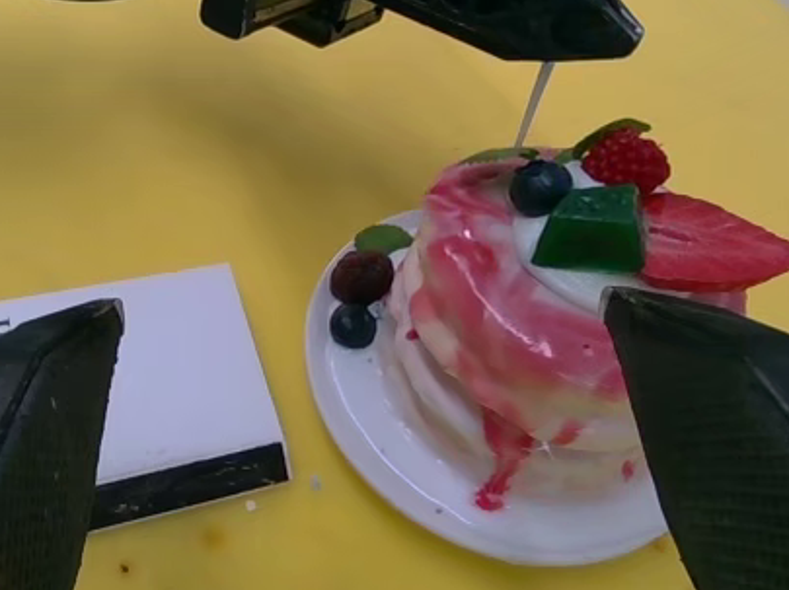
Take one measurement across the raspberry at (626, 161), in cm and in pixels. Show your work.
Real size ≈ 1.8 cm
Opposite edges: (594, 144), (663, 181)
Size in the image = √((663 - 594)² + (181 - 144)²) = 78 px
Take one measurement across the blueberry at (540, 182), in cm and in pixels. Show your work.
Real size ≈ 1.4 cm
Opposite edges: (517, 206), (560, 164)
Size in the image = √((560 - 517)² + (206 - 164)²) = 60 px
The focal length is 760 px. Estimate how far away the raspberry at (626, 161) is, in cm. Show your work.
Distance from the camera = focal length · real size / size in the image = 760 · 1.8 / 78 = 17.5 cm
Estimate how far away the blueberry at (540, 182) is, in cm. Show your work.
Distance from the camera = focal length · real size / size in the image = 760 · 1.4 / 60 = 17.7 cm
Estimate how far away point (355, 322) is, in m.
0.220
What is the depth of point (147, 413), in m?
0.209
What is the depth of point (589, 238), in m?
0.166
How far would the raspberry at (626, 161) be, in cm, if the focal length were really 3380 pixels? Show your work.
Distance from the camera = focal length · real size / size in the image = 3380 · 1.8 / 78 = 78.0 cm
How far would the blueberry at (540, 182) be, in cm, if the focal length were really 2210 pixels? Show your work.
Distance from the camera = focal length · real size / size in the image = 2210 · 1.4 / 60 = 51.6 cm
